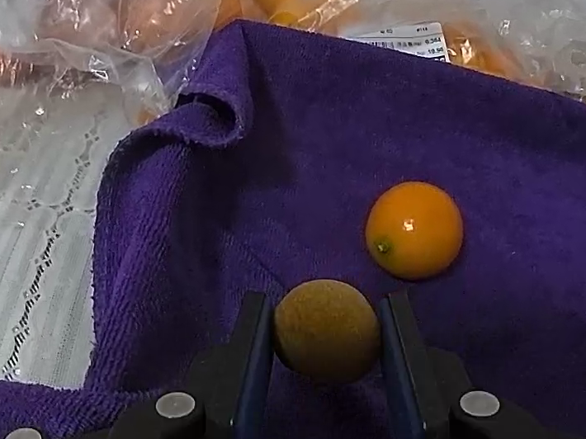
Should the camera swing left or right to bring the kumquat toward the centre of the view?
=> right
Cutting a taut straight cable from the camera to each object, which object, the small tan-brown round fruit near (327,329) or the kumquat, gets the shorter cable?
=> the small tan-brown round fruit
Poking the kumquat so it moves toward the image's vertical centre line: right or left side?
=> right
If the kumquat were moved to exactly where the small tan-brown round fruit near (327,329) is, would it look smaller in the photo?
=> no
